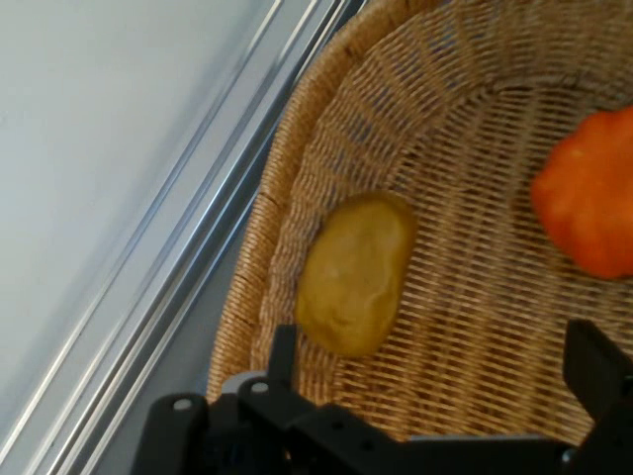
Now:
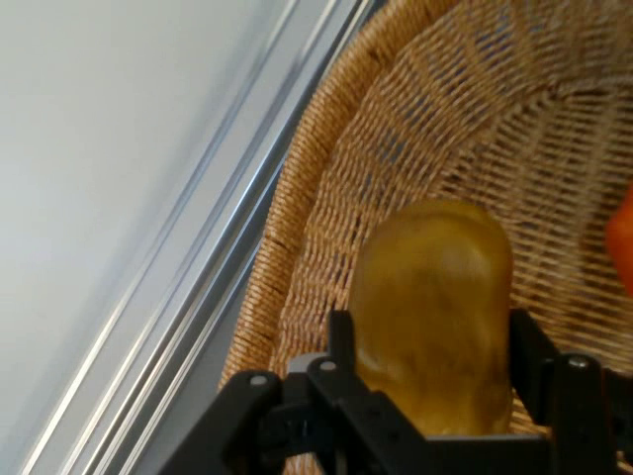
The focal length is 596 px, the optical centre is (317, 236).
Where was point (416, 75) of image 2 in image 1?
[381, 70]
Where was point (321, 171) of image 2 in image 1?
[305, 144]
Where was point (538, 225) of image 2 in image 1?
[479, 191]
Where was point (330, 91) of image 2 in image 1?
[314, 78]
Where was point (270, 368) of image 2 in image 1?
[262, 306]
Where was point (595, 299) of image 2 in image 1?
[525, 248]
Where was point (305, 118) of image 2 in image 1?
[293, 98]
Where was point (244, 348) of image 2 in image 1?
[243, 285]
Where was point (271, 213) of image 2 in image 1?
[265, 174]
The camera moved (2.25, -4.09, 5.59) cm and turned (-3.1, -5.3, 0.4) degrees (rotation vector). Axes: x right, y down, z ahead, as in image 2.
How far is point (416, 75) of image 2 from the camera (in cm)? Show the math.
In image 1: (381, 70)
Lens distortion: small
With the camera's turn undone = (381, 70) rotated by (3.1, 5.3, -0.4) degrees = (438, 31)
Parallax in y = 31 − 75 = -44 px
Pixels from centre = 31 − 236 = -205 px
Depth = (focal length × move down − pixels from centre × move ahead) / parallax = (596 × (-4.09) − (-205) × 5.59) / (-44) = (-2437.64 − (-1145.95)) / (-44) = -1291.69 / (-44) = 29.4 cm
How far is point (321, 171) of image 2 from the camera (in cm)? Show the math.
In image 1: (305, 144)
Lens distortion: small
With the camera's turn undone = (305, 144) rotated by (3.1, 5.3, -0.4) degrees = (360, 110)
Parallax in y = 110 − 171 = -61 px
Pixels from centre = 110 − 236 = -126 px
Depth = (focal length × move down − pixels from centre × move ahead) / parallax = (596 × (-4.09) − (-126) × 5.59) / (-61) = (-2437.64 − (-704.34)) / (-61) = -1733.3 / (-61) = 28.4 cm
